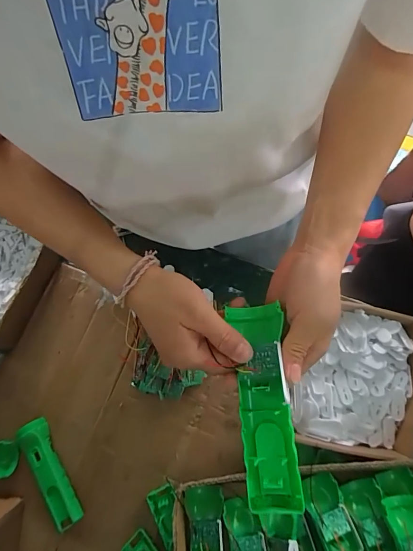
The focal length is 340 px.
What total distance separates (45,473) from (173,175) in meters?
0.517

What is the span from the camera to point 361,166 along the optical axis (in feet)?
0.920

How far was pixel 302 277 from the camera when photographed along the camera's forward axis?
28.0 cm

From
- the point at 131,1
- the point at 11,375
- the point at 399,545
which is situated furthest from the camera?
the point at 11,375

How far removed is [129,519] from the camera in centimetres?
52.0

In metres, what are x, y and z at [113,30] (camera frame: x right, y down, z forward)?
(-0.048, -0.127, 0.176)

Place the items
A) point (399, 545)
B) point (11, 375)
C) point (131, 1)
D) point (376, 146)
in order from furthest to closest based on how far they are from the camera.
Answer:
point (11, 375)
point (399, 545)
point (376, 146)
point (131, 1)

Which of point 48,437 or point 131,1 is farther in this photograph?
point 48,437

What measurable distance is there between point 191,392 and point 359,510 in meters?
0.276

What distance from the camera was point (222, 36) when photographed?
0.170 metres

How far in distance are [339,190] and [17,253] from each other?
0.542 meters

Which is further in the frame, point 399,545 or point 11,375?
point 11,375

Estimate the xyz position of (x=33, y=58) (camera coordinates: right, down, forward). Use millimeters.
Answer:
(-91, -114, 179)

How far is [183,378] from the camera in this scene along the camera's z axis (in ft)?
1.725

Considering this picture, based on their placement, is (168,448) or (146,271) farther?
(168,448)

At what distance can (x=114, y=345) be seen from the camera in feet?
1.888

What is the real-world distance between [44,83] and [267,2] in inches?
4.80

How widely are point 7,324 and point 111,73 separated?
1.561ft

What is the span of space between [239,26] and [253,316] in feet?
0.705

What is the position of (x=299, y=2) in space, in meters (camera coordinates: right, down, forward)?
(0.042, -0.125, 0.156)

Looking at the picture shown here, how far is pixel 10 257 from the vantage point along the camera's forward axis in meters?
0.603

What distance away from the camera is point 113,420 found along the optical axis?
55.6 centimetres

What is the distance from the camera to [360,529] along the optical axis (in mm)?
418
